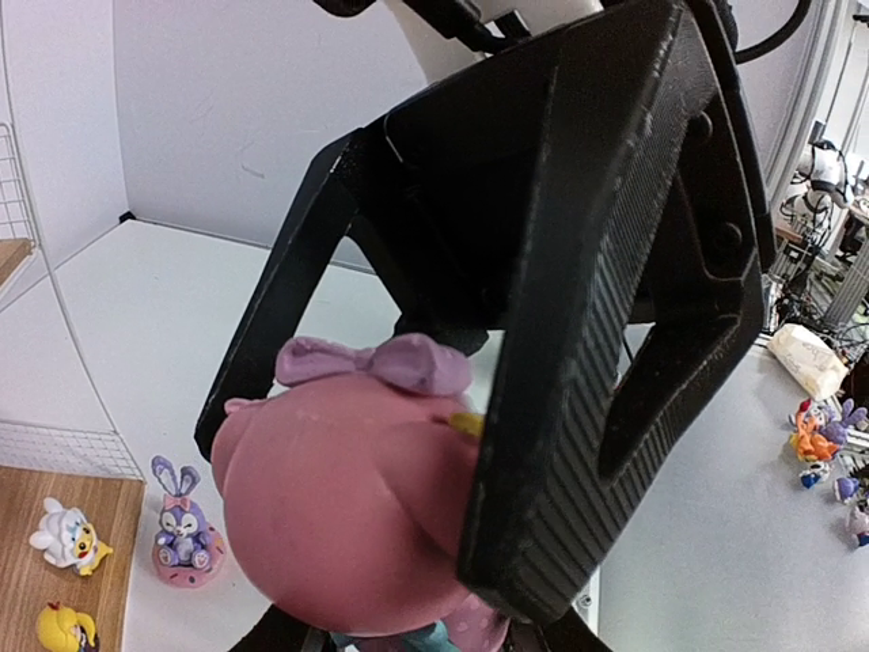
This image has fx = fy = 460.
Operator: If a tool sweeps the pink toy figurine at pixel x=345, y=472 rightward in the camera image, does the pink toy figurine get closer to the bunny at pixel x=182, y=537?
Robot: No
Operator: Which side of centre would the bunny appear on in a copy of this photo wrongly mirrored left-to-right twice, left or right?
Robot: Left
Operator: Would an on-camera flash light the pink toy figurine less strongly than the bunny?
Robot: No
